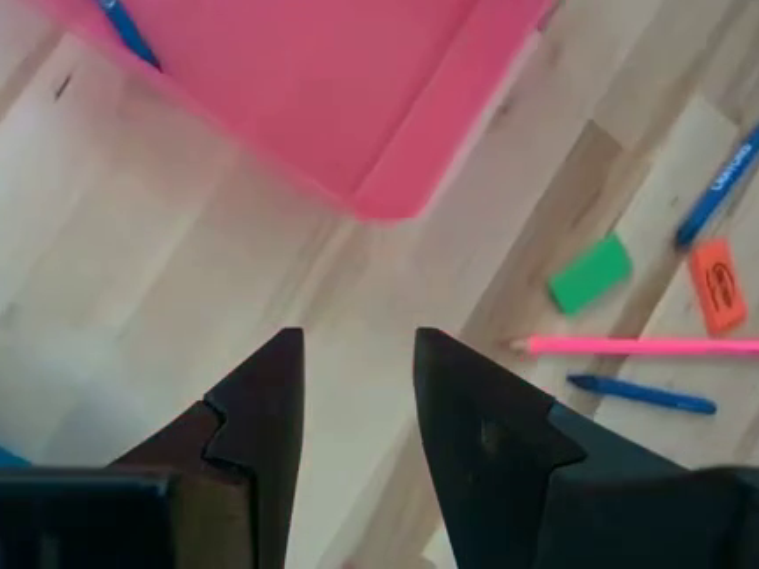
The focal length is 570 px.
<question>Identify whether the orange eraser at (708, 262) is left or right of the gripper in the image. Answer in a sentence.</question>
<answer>Compared with the jaws, the orange eraser at (708, 262) is off to the right.</answer>
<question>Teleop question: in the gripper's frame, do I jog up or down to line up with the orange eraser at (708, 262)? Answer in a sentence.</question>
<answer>For pointing at the orange eraser at (708, 262), the required vertical shift in the gripper frame is down.</answer>
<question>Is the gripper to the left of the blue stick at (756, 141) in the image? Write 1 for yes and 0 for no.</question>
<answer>1</answer>
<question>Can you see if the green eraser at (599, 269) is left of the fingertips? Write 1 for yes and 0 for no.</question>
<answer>0</answer>
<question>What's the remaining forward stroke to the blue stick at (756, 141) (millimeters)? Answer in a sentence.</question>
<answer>The gripper's remaining advance to be level with the blue stick at (756, 141) is 208 millimetres.</answer>
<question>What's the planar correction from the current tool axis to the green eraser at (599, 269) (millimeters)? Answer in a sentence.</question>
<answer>In gripper coordinates, pointing the fingers straight at the green eraser at (599, 269) calls for a shift of 133 millimetres right and 48 millimetres down.</answer>
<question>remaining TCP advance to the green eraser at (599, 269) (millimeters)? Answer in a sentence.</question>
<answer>Measured along the approach axis, the fingertips are short of the green eraser at (599, 269) by 172 millimetres.</answer>
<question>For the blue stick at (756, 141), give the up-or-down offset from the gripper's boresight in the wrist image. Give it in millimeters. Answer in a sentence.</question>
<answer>In the wrist camera image, the vertical offset of the blue stick at (756, 141) from the gripper's pointing line is 11 millimetres up.</answer>
